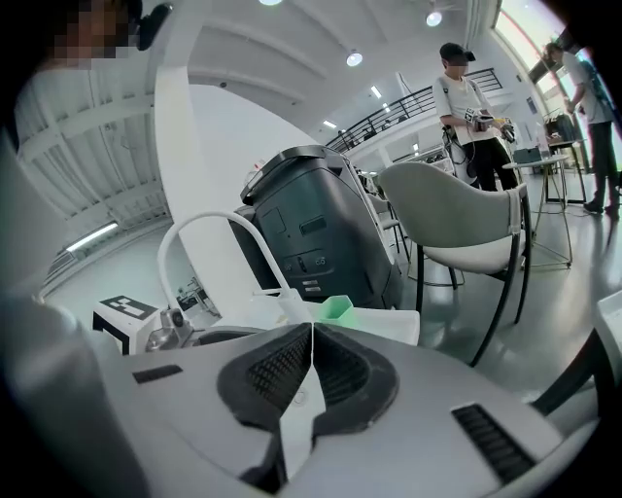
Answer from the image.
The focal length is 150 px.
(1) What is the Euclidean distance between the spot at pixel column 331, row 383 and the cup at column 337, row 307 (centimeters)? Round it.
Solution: 21 cm
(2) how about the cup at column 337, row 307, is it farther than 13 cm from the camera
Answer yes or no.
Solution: yes
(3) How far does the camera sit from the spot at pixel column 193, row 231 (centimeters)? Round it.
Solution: 54 cm
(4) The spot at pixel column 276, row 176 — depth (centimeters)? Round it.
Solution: 61 cm
